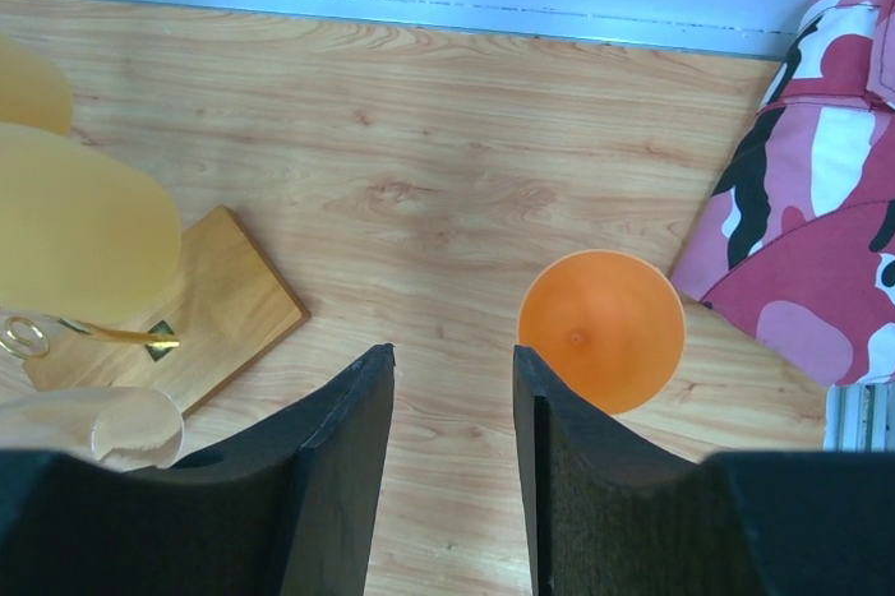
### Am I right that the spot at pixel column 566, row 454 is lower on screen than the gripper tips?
Yes.

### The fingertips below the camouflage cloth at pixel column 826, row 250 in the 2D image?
Yes.

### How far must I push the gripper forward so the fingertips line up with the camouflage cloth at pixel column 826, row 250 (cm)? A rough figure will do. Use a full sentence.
In the pointing direction, the distance still to close between the jaws and the camouflage cloth at pixel column 826, row 250 is 18 centimeters.

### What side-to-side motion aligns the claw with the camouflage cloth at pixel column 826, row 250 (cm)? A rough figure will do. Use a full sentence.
The side offset from the fingertips to the camouflage cloth at pixel column 826, row 250 works out to 25 centimeters right.

